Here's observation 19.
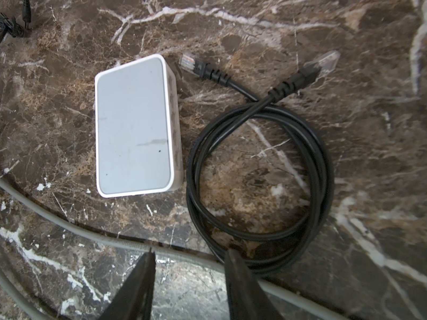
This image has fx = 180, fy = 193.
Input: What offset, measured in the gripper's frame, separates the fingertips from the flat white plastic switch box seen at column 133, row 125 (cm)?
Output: 4.4 cm left / 4.5 cm up / 7.9 cm forward
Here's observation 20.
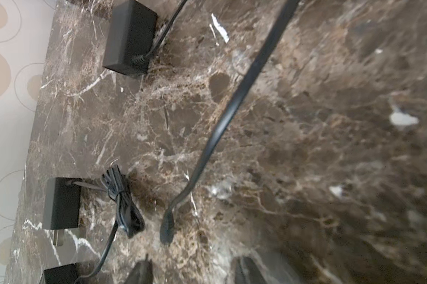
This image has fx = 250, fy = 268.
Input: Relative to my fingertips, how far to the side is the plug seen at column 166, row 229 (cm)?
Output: 1.6 cm left
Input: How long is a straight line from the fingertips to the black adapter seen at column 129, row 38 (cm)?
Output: 15.8 cm
